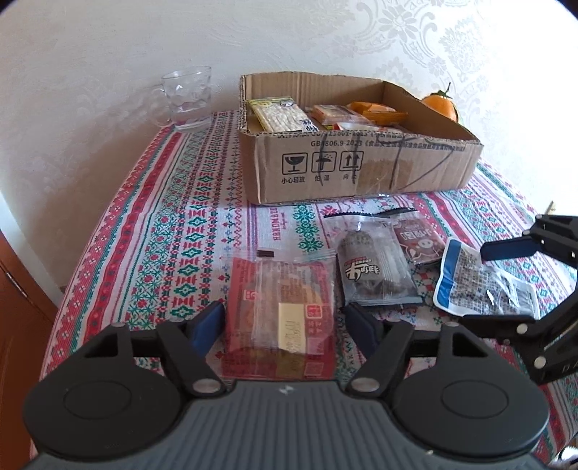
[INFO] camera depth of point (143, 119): 0.413 m
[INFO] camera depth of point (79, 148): 0.415 m
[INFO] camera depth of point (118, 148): 0.440 m
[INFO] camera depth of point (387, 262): 0.171 m
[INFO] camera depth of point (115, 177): 0.482 m
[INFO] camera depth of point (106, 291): 0.170 m
